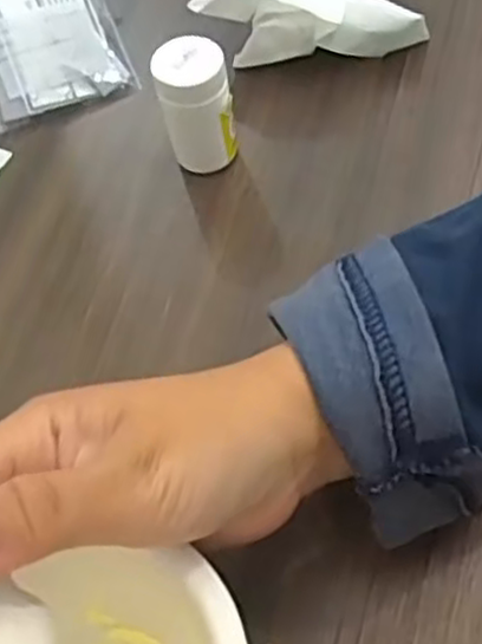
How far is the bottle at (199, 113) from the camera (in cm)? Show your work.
Endpoints: (181, 35), (215, 173)
True size ≈ 6.0 cm
Apparent size = √((215 − 181)² + (173 − 35)²) = 142 px
Focal length ≈ 840 px
Distance = focal length × true size / apparent size = 840 × 6.0 / 142 = 35.5 cm
